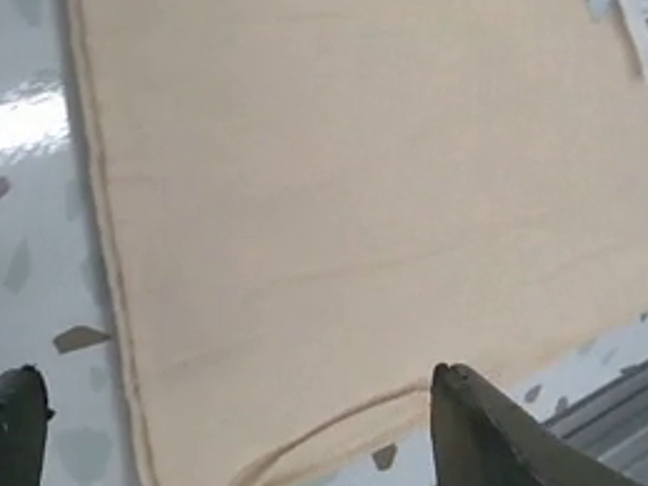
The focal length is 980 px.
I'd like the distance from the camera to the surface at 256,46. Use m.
About 0.289 m from the camera.
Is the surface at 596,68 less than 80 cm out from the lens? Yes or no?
Yes
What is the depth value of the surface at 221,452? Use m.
Maybe 0.324 m.
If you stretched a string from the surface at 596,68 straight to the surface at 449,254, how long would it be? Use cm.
roughly 9.7 cm
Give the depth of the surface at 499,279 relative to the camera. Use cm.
I'd say 38.8 cm.
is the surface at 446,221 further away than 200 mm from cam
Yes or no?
Yes
